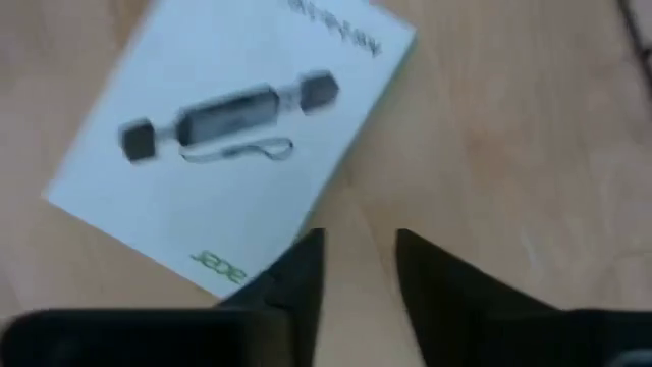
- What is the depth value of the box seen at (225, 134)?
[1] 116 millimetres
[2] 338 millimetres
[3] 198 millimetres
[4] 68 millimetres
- [1] 116 millimetres
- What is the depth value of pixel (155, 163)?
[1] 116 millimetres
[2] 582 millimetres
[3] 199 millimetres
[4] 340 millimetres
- [1] 116 millimetres
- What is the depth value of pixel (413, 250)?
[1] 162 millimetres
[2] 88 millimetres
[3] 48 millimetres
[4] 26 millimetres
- [2] 88 millimetres
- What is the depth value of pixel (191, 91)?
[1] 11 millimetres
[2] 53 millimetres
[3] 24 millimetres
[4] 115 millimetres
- [4] 115 millimetres
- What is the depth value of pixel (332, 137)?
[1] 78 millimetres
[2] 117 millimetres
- [2] 117 millimetres
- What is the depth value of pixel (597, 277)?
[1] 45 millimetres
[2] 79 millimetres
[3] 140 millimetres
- [3] 140 millimetres
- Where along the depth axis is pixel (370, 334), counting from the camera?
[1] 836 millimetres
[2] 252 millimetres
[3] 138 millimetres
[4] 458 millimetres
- [3] 138 millimetres
